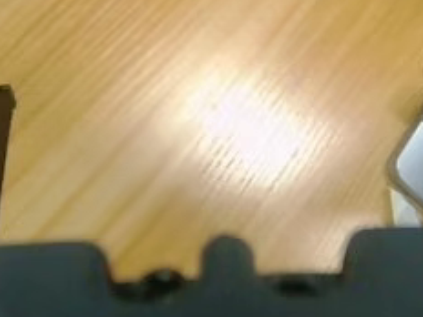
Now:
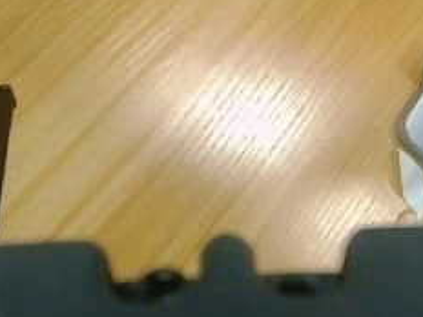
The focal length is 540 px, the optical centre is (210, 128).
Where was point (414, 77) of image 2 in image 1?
[405, 118]
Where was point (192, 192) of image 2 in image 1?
[193, 233]
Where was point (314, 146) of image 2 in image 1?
[309, 187]
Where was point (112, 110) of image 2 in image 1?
[116, 156]
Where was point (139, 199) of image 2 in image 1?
[142, 241]
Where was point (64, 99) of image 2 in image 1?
[71, 147]
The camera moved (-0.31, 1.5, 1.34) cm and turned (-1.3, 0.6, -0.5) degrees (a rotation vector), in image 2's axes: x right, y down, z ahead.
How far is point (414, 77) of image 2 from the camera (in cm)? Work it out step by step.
In image 1: (405, 118)
Lens distortion: small
With the camera's turn undone = (405, 118) rotated by (1.3, -0.6, 0.5) degrees = (399, 107)
Shift in y = 107 - 77 = 30 px
Pixels from centre = 107 - 128 = -21 px
Depth = (focal length * move down - pixels from centre * move ahead) / shift = (540 * 1.5 - (-21) * 1.34) / 30 = (810 - (-28.14)) / 30 = 838.14 / 30 = 27.9 cm
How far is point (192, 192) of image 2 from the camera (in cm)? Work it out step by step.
In image 1: (193, 233)
Lens distortion: small
With the camera's turn undone = (193, 233) rotated by (1.3, -0.6, 0.5) degrees = (187, 220)
Shift in y = 220 - 192 = 28 px
Pixels from centre = 220 - 128 = 92 px
Depth = (focal length * move down - pixels from centre * move ahead) / shift = (540 * 1.5 - 92 * 1.34) / 28 = (810 - 123.28) / 28 = 686.72 / 28 = 24.5 cm
